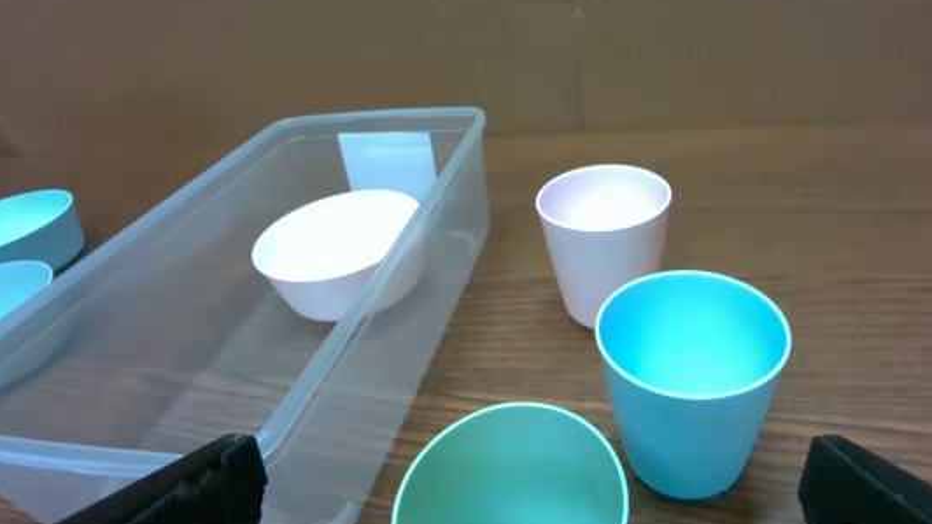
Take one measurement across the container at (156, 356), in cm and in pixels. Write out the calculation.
True span: about 19.8 cm
Edges: (105, 245), (415, 388)
Span in the image = sqrt((415 - 105)^2 + (388 - 245)^2) = 341 px
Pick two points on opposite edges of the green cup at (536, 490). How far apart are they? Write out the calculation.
True span: about 7.4 cm
Edges: (400, 490), (628, 490)
Span in the image = 628 - 400 = 228 px
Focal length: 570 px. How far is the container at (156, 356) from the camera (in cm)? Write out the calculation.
Depth = focal length * true span / span in the image = 570 * 19.8 / 341 = 33.1 cm
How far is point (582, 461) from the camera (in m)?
0.208
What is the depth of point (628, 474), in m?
0.273
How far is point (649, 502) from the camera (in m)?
0.261
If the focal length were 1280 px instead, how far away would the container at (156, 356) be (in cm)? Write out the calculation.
Depth = focal length * true span / span in the image = 1280 * 19.8 / 341 = 74.3 cm
